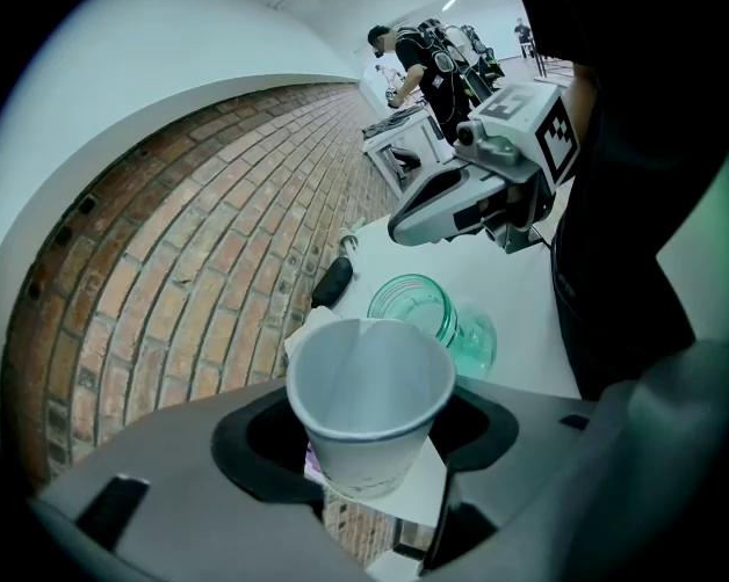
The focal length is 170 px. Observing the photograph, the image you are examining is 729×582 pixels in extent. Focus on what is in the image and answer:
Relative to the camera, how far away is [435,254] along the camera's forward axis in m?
0.418

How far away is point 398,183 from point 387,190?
1.910ft

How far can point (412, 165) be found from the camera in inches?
85.37

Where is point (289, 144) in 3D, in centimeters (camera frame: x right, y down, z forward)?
(-32.5, -63.8, 59.2)

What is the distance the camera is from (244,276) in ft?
1.264

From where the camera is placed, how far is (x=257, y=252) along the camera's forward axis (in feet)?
1.395

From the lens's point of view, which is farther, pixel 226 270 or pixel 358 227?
pixel 358 227

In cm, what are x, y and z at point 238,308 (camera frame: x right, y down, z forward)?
(-29.4, 4.3, 35.8)

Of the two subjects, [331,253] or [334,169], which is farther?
[334,169]

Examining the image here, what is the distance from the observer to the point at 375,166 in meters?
1.409

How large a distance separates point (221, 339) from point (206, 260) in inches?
7.10

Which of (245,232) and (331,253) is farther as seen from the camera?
(331,253)

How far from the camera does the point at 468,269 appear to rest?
35.3 cm

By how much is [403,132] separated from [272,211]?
1330mm

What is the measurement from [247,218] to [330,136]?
926 millimetres

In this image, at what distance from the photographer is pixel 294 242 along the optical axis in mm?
536

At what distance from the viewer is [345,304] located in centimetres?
51.6
